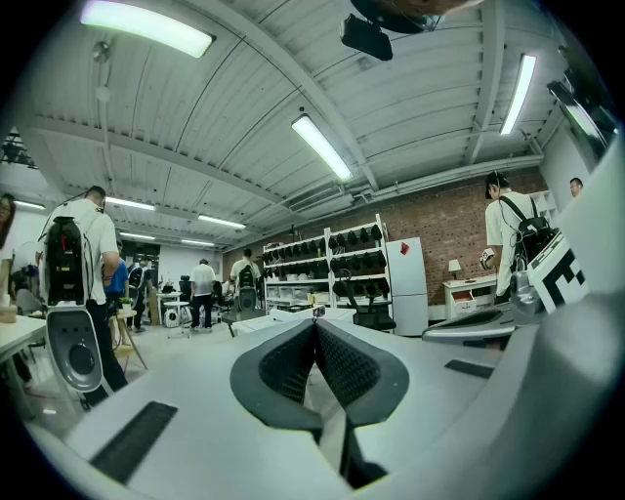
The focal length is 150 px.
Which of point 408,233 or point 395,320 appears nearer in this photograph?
point 395,320

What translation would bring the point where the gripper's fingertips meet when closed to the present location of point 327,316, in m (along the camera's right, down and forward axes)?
(0.104, 0.474, 0.960)

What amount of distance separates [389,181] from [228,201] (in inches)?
147.26

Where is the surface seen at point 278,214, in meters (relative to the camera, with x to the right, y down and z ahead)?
(-1.003, -0.998, 4.228)

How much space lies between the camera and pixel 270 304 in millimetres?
3688

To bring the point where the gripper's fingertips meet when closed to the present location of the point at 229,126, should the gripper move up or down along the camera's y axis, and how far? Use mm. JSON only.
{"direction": "up", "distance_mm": 1597}

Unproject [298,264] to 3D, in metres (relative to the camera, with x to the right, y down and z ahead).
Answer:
(-0.322, 0.352, 3.229)

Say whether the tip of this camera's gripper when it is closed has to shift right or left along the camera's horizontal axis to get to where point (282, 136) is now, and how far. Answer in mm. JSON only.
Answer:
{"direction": "left", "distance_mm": 420}

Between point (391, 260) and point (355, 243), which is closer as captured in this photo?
point (391, 260)

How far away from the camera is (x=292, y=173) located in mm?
2542

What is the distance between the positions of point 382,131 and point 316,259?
246.0 centimetres

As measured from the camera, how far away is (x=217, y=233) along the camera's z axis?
16.152 ft

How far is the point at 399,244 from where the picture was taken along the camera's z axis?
216.4 cm

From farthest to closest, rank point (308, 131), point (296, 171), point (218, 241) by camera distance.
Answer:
point (218, 241) → point (296, 171) → point (308, 131)

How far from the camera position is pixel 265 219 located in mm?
4494

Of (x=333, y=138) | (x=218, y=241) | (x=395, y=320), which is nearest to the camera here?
(x=333, y=138)

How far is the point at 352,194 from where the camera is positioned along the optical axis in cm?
292.7

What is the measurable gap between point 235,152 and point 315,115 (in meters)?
1.283

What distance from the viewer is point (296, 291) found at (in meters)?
3.177

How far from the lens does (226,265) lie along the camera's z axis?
539.4 cm

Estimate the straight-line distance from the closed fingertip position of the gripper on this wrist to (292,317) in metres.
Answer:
0.904

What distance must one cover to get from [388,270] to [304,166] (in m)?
2.242

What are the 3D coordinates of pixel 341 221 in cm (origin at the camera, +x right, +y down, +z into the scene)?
(68.4, -65.5, 350.2)

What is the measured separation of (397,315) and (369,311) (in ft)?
1.660

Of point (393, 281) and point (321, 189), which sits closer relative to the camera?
point (393, 281)

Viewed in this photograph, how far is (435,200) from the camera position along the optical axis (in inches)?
93.07

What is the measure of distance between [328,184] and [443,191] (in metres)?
2.364
